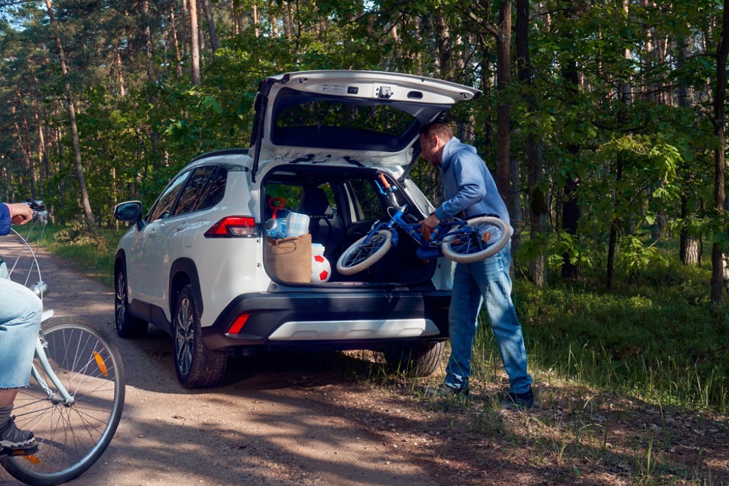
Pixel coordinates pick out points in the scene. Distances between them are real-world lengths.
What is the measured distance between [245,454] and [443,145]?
111 inches

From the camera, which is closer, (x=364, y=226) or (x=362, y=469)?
(x=362, y=469)

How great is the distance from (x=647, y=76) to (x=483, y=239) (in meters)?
6.51

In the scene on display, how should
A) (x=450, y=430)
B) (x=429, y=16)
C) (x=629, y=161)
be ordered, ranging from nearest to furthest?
(x=450, y=430), (x=629, y=161), (x=429, y=16)

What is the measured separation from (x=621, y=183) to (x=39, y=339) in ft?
24.9

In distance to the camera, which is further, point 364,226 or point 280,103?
point 364,226

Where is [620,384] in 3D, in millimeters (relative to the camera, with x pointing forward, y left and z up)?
(7004, -2369, -1310)

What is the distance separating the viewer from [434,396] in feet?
19.2

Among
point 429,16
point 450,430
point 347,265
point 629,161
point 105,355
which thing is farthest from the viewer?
point 429,16

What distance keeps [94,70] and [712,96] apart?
29.8m

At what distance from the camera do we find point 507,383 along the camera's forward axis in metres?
6.37

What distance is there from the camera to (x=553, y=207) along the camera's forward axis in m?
15.8

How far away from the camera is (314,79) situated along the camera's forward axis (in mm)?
5160

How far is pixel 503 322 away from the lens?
5.67 meters

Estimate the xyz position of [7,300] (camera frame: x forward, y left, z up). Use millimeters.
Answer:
(3335, 1594, -256)

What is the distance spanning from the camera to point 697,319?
11214mm

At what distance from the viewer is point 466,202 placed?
553cm

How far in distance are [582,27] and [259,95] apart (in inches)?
259

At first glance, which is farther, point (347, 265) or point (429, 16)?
point (429, 16)

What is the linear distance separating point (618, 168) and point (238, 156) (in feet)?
20.7

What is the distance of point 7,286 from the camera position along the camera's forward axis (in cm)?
336

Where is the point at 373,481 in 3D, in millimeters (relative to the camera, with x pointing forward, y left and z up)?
(4258, -48, -1352)

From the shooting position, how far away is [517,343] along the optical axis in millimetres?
5687
